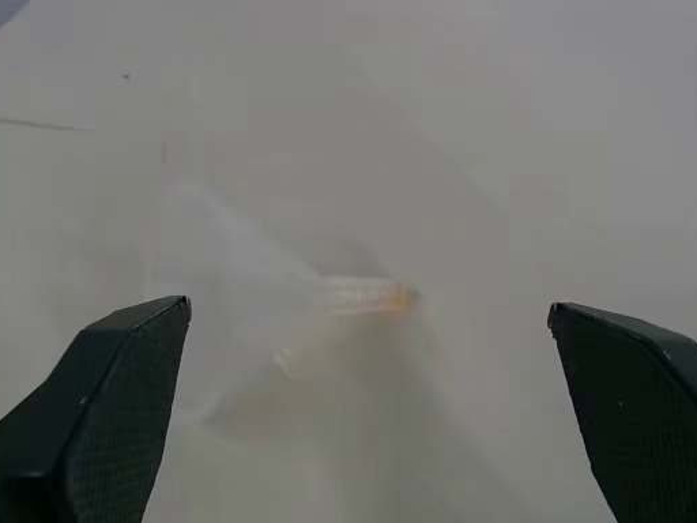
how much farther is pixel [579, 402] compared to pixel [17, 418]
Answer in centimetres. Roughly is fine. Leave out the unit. 3
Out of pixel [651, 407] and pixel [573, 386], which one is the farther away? pixel [573, 386]
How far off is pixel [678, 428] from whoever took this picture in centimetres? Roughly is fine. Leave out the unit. 7
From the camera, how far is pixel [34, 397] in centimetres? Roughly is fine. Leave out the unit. 6
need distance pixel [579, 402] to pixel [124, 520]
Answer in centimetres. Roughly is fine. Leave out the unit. 7
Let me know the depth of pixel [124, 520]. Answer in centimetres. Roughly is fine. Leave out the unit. 7
